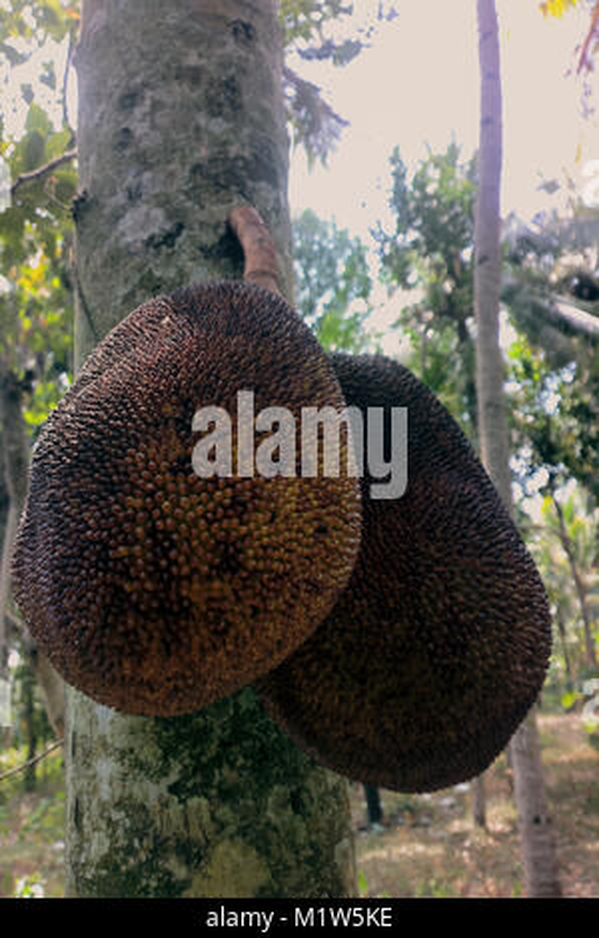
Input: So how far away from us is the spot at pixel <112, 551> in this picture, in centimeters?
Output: The depth is 64.2 centimeters.
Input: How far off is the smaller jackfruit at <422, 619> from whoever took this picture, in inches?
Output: About 31.6 inches from the camera.
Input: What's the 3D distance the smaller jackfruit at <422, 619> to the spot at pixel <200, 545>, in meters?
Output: Roughly 0.234 meters.
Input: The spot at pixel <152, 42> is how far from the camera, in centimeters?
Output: It's roughly 93.6 centimeters from the lens.
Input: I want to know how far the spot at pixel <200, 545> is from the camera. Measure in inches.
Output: 25.3 inches from the camera.
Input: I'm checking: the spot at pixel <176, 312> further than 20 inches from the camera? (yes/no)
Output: Yes
